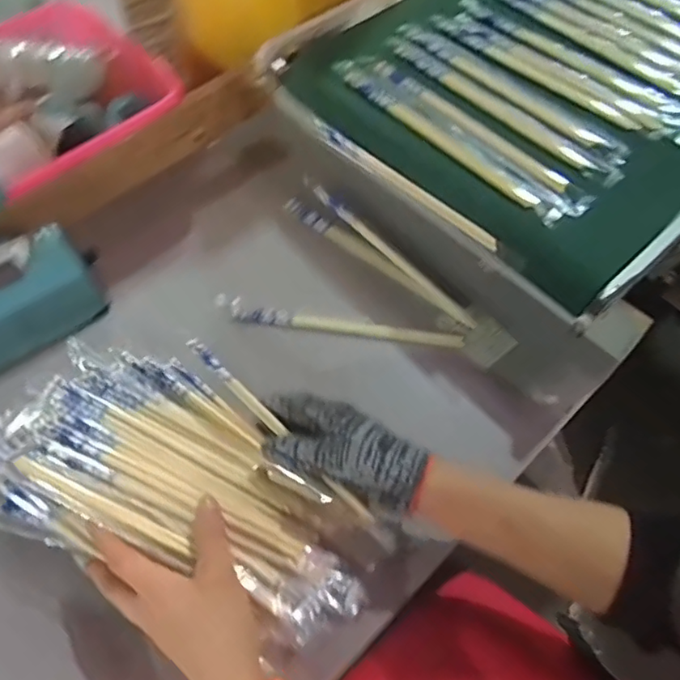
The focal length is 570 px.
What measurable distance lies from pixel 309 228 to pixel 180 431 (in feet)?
0.87

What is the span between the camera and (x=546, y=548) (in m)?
0.40

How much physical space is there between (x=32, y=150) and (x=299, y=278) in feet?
1.05

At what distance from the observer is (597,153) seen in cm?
51.2

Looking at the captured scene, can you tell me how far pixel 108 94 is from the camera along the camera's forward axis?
0.67m

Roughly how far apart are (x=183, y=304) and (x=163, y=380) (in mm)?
108

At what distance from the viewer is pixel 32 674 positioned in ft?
1.32

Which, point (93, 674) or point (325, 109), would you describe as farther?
point (325, 109)

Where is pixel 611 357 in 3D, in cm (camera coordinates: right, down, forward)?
(25.7, 1.6, 54.0)

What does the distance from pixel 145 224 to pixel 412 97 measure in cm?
31.7

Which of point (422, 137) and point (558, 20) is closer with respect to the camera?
point (422, 137)

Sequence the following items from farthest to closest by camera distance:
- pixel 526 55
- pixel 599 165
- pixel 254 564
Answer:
pixel 526 55 > pixel 599 165 > pixel 254 564

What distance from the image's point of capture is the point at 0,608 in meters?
0.43

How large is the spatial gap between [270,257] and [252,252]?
0.82 inches

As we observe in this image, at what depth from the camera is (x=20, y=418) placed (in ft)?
1.48

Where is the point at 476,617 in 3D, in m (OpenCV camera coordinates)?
(0.111, 0.226, 0.465)

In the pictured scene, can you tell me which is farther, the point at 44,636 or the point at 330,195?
the point at 330,195

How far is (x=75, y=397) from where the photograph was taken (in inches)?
18.22

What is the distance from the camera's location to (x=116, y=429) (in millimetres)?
446

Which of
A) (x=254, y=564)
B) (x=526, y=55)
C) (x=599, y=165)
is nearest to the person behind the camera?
(x=254, y=564)

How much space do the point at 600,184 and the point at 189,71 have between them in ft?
1.76

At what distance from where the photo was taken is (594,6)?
621mm

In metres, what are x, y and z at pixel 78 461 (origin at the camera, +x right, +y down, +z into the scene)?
(-0.194, 0.090, 0.422)
